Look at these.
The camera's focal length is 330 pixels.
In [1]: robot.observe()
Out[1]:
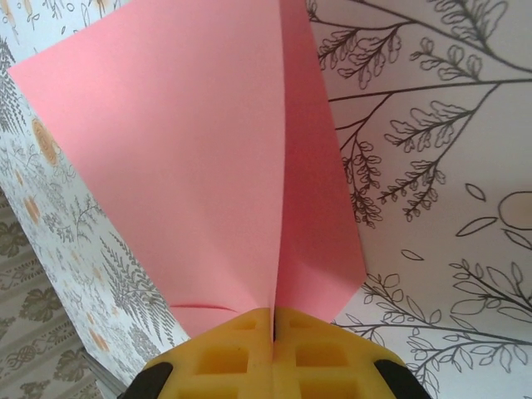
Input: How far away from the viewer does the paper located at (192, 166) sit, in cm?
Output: 13.0
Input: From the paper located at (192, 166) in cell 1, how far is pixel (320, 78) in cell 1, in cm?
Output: 6.6
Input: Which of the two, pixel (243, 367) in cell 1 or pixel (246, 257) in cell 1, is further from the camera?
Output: pixel (246, 257) in cell 1
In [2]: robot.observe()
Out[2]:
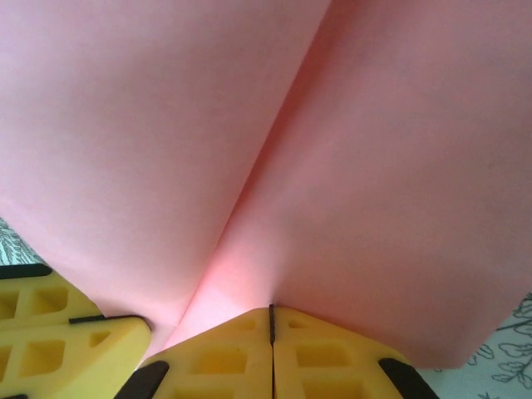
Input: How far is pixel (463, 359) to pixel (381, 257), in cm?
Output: 2.7
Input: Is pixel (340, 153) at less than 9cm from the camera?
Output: Yes.
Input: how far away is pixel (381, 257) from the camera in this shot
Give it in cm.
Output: 7.0
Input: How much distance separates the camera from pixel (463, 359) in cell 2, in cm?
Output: 6.9
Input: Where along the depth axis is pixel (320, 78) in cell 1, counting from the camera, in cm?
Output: 8.4
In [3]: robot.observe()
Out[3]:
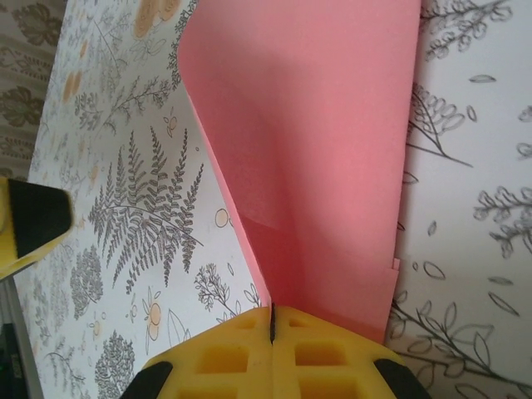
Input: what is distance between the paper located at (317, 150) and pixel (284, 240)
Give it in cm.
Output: 3.0
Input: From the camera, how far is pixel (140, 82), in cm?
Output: 22.2
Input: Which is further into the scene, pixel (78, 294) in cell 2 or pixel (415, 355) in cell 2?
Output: pixel (78, 294) in cell 2
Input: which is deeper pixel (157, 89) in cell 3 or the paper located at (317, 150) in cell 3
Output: pixel (157, 89) in cell 3
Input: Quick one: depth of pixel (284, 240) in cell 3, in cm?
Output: 10.2
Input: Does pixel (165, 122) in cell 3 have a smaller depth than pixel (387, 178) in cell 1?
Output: No.
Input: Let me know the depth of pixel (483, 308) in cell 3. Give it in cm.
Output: 6.7
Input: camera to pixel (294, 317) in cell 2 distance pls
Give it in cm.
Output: 8.3
